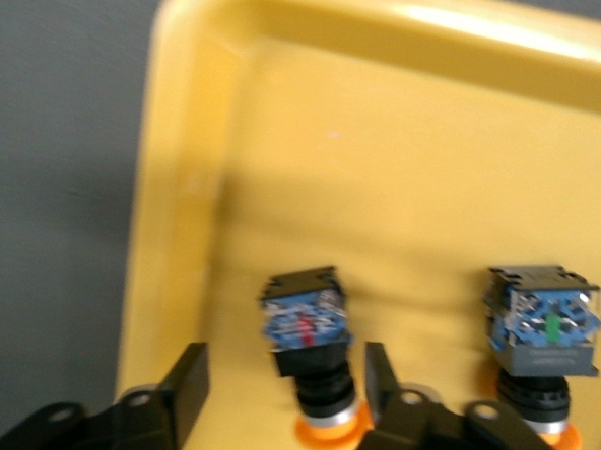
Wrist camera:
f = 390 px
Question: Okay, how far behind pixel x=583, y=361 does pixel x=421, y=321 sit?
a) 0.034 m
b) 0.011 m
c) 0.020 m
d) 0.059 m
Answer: a

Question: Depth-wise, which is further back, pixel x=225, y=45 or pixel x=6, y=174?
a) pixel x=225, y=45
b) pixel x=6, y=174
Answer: b

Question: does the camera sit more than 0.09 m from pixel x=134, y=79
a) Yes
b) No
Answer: a

